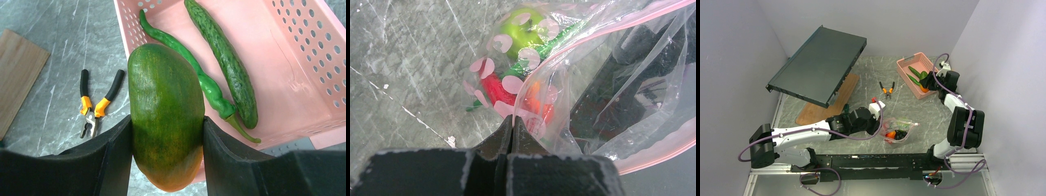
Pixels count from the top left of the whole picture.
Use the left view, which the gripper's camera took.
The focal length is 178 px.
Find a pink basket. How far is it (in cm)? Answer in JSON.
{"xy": [294, 89], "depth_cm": 22.5}
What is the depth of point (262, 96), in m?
0.237
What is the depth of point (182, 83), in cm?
11.5
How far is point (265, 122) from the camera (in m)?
0.229
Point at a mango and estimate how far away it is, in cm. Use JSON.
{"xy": [165, 114], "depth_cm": 11.4}
